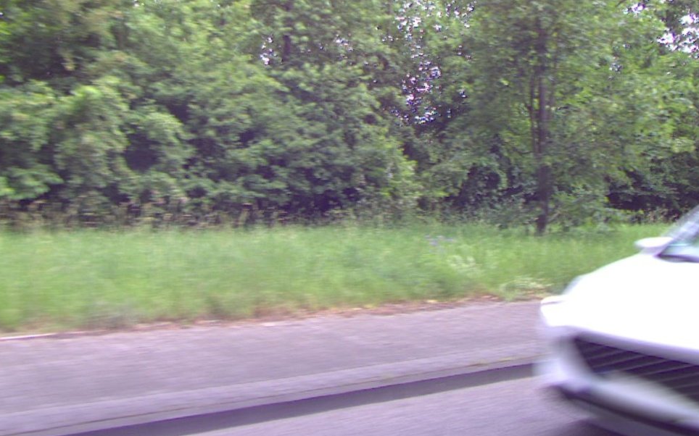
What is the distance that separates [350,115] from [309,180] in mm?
3565

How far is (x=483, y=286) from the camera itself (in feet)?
34.6

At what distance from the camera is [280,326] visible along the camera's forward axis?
752cm

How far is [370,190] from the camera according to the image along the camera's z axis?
20.1m

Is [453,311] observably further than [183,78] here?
No

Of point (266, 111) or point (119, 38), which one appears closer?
point (119, 38)

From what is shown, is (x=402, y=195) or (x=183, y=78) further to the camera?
(x=402, y=195)

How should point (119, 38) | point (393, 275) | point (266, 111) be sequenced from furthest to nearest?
1. point (266, 111)
2. point (119, 38)
3. point (393, 275)

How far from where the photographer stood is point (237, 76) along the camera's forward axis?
15.7 metres

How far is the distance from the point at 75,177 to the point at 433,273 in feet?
23.3

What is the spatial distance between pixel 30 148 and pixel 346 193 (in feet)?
30.2

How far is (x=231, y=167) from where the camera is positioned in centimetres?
1708

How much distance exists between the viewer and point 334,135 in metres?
19.8

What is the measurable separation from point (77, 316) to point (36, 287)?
2.81 ft

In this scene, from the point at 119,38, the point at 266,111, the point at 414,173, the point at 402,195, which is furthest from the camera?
the point at 414,173

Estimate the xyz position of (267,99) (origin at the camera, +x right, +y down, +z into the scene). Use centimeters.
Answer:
(-218, -299, 1857)

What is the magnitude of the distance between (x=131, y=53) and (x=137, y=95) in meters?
1.74

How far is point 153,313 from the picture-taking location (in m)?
7.68

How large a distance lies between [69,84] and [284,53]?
9.66m

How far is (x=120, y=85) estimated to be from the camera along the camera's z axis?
577 inches

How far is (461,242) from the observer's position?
11.9 metres

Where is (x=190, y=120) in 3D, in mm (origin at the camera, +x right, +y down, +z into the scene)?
(-3592, -2107, 15784)

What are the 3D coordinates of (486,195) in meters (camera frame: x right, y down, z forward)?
(4.58, -0.75, 24.91)
